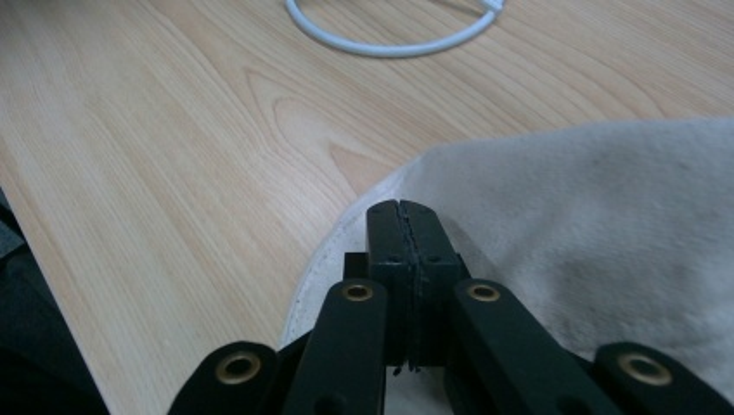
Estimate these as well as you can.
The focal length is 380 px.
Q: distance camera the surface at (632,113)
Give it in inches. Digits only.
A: 6.9
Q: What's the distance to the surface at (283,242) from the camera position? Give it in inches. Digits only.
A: 6.1
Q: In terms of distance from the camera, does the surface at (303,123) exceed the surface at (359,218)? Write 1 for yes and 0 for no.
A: 1
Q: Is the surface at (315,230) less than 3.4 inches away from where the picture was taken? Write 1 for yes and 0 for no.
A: 0
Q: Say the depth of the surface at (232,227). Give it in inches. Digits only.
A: 6.3
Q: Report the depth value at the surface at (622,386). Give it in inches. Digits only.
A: 2.0
